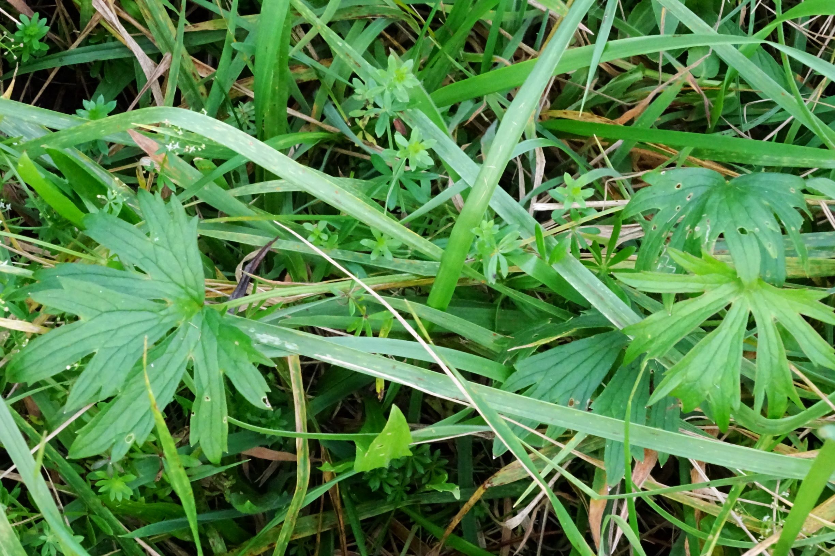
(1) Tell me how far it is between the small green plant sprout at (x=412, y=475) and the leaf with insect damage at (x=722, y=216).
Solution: approx. 15.6 centimetres
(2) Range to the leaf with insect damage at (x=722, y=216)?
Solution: approx. 23.3 centimetres
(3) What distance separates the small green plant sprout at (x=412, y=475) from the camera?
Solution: approx. 29.4 centimetres
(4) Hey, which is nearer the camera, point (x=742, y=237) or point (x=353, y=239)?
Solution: point (x=742, y=237)
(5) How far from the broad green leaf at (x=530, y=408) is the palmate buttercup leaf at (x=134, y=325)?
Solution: approx. 12.6 centimetres
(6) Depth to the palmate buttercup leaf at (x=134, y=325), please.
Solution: approx. 20.9 centimetres
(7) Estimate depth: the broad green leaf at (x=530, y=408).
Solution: approx. 23.5 centimetres
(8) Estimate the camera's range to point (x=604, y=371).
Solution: approx. 25.0 centimetres
